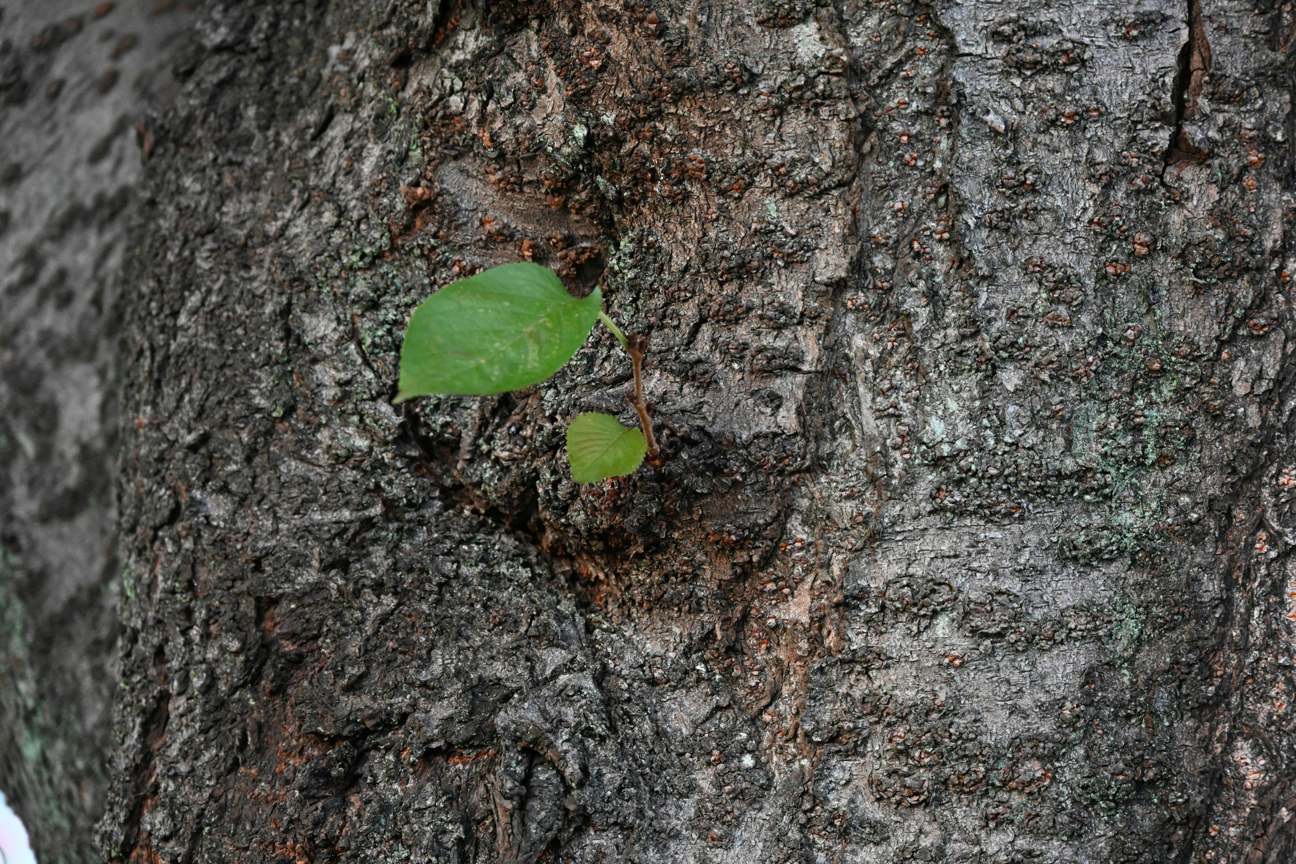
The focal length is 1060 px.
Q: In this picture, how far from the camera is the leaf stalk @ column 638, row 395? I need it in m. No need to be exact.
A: 0.31 m
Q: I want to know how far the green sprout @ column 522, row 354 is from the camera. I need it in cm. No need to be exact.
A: 28 cm
